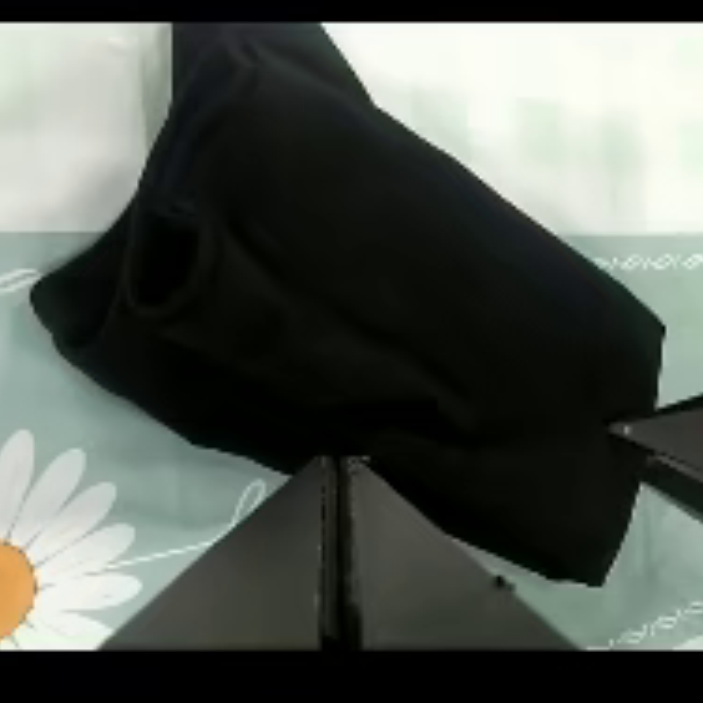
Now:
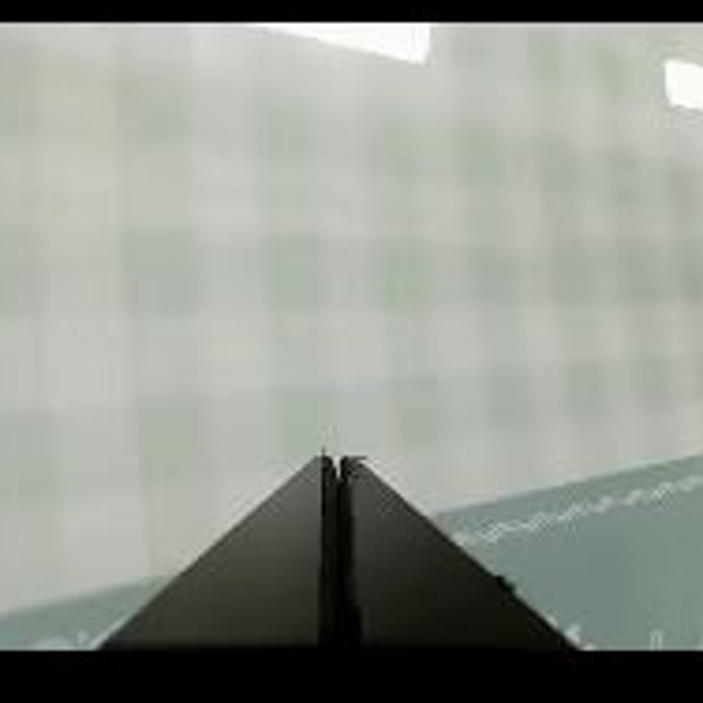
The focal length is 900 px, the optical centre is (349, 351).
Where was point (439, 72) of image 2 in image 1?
out of view
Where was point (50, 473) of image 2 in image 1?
[26, 98]
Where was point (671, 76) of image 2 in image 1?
out of view
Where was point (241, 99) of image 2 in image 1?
out of view
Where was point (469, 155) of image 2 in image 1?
out of view
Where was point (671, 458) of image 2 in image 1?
[701, 231]
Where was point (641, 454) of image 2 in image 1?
[670, 220]
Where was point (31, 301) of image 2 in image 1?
out of view
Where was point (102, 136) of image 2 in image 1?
out of view
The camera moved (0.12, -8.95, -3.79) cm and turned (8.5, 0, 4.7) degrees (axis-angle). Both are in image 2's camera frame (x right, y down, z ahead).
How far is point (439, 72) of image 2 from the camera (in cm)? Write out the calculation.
Match in image 1: out of view, so can't triangulate
Depth by eye: about 58.9 cm
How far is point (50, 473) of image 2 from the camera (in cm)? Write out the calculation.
Match in image 1: (26, 98)
Lens distortion: small
Corrected for the turn = (26, 98) rotated by (-8.5, 0, -4.7) degrees = (21, 263)
Shift in y = 263 - 473 = -210 px
Pixels from centre = 263 - 351 = -88 px
Depth = (focal length * move down - pixels from centre * move ahead) / shift = (900 * (-8.95) - (-88) * (-3.79)) / (-210) = (-8055 - 333.52) / (-210) = -8388.52 / (-210) = 39.9 cm
